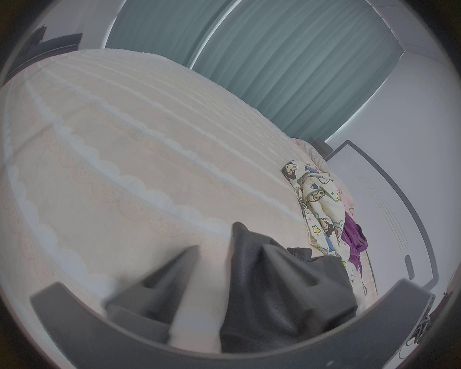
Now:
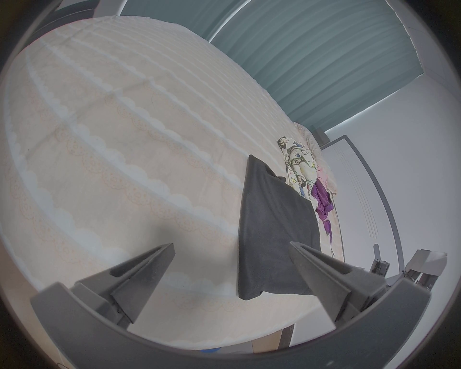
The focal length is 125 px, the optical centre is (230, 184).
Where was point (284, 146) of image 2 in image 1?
[292, 176]
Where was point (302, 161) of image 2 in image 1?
[323, 194]
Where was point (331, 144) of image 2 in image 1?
[335, 152]
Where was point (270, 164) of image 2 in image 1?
[279, 221]
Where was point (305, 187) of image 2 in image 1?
[333, 234]
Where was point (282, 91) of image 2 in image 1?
[273, 108]
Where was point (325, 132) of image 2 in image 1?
[326, 142]
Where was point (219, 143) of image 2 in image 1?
[151, 227]
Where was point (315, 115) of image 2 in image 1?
[311, 126]
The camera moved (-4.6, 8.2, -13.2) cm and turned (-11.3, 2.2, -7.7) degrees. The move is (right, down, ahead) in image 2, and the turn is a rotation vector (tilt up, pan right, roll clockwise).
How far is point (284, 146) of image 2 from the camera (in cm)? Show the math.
Match in image 1: (292, 176)
Lens distortion: too large to triangulate
Depth by eye ≈ 42.1 cm
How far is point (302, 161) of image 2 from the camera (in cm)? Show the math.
Match in image 1: (323, 194)
Lens distortion: too large to triangulate
Depth by eye ≈ 38.1 cm
